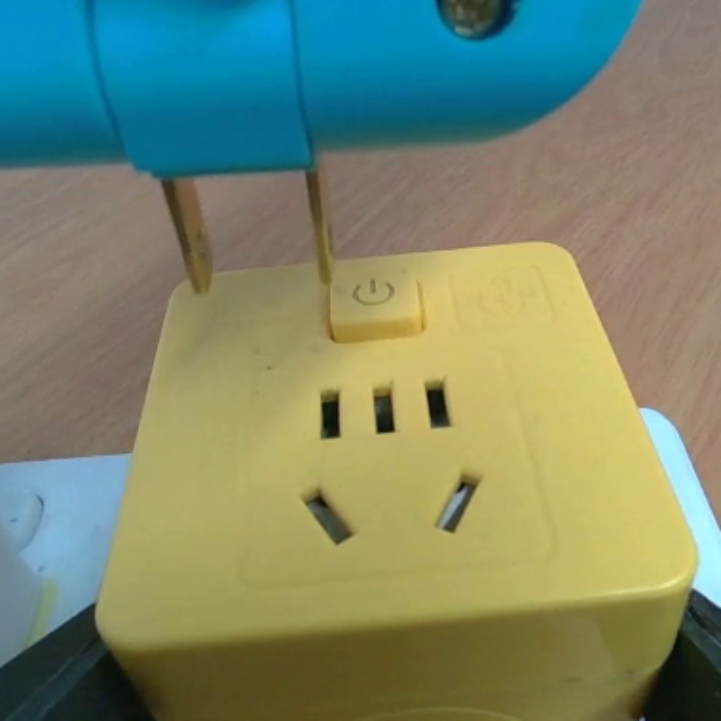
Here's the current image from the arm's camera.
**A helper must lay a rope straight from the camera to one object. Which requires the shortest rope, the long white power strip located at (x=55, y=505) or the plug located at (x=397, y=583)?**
The plug

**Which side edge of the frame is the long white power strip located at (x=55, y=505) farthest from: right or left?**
Right

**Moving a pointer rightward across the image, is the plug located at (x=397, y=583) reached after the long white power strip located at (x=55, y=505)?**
Yes

